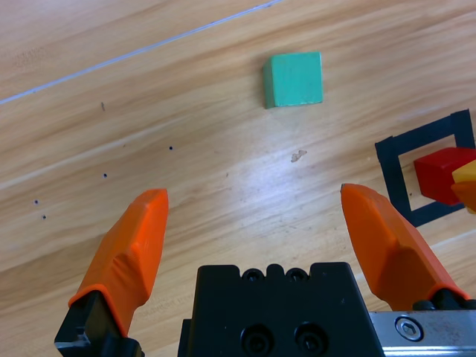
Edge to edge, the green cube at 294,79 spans 0.050 meters.
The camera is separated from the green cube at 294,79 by 0.233 meters.
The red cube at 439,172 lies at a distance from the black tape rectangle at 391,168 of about 0.042 meters.
